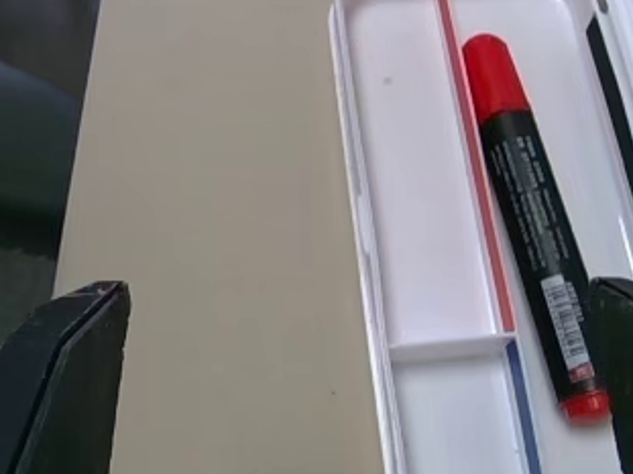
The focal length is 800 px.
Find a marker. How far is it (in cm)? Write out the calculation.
Position in the image: (544, 245)
Endpoints: (509, 236), (566, 219)
Apparent size = sqrt((566 - 509)^2 + (236 - 219)^2) = 59 px
Actual size ≈ 1.7 cm
Distance = focal length * actual size / apparent size = 800 * 1.7 / 59 = 23.1 cm
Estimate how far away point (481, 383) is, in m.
0.224
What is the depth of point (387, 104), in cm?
25.9
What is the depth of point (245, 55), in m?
0.271
